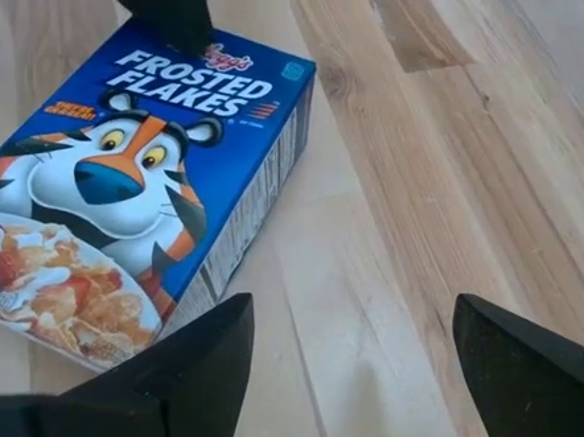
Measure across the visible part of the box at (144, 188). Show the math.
Physical span ≈ 12.1 cm
Edges: (7, 325), (280, 53)
Span in the image = √((280 - 7)² + (325 - 53)²) = 385 px
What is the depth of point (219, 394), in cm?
7.8
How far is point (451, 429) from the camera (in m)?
0.147
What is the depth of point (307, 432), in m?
0.142
